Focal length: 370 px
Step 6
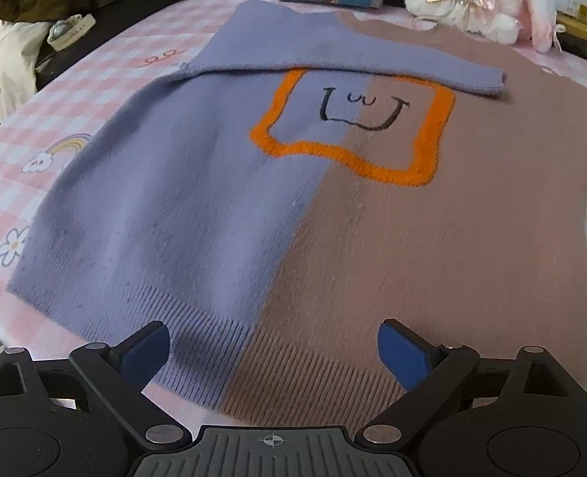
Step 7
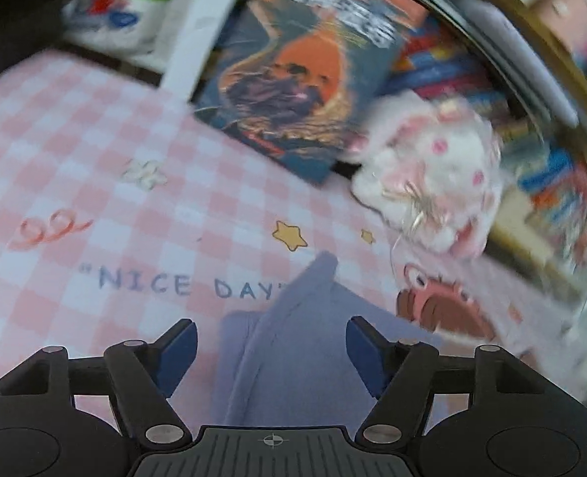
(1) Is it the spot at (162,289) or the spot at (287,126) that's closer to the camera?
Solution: spot at (162,289)
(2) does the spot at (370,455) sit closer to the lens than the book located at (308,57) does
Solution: Yes
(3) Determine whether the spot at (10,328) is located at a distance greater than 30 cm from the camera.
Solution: No
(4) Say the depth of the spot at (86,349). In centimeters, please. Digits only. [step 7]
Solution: 17.4
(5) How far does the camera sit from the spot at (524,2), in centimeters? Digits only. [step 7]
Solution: 28.7
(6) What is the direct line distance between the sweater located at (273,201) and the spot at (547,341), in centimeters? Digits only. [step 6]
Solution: 16.3
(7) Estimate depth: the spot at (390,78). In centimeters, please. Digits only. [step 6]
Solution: 27.6
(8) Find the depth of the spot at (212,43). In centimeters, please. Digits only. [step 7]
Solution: 34.9
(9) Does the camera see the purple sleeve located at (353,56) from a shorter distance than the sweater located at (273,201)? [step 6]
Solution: No
